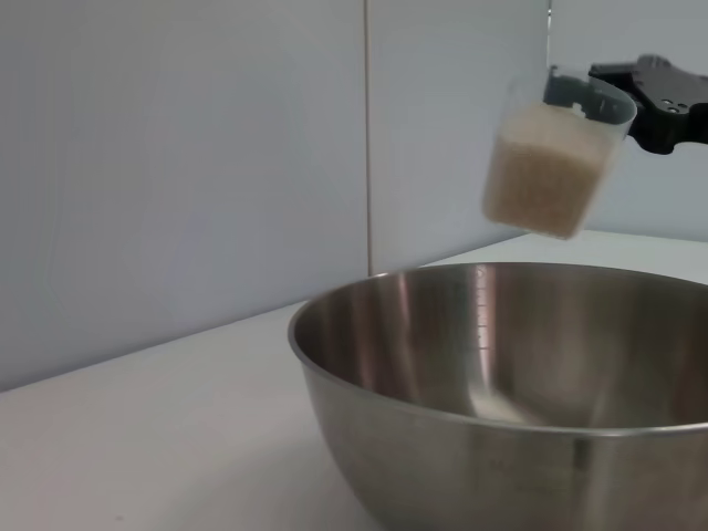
depth order pixel (453, 491) vs pixel (272, 513) - farther ... pixel (272, 513)
camera range to pixel (93, 239) (inches) ... 20
pixel (508, 488) z-depth (inches) ... 8
closest to lens, pixel (324, 93) or pixel (24, 207) ... pixel (24, 207)
depth reading for pixel (448, 295) (inches) ... 15
point-to-point distance pixel (453, 491)–pixel (24, 207) (inches) ... 14
pixel (508, 488) → pixel (324, 93) length (inches) ... 19
